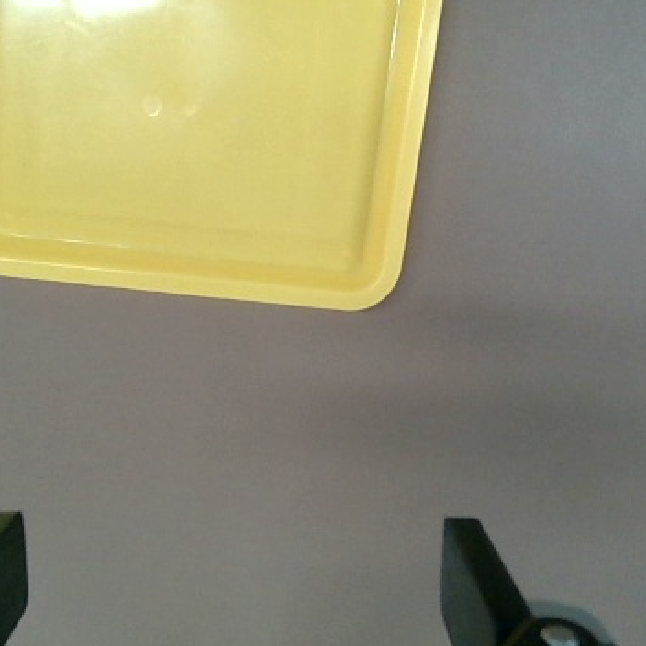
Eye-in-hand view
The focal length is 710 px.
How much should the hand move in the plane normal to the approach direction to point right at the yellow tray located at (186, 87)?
5.9 centimeters to the left / 15.4 centimeters up

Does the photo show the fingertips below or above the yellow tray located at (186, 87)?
below

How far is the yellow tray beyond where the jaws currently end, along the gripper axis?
37.4 centimeters

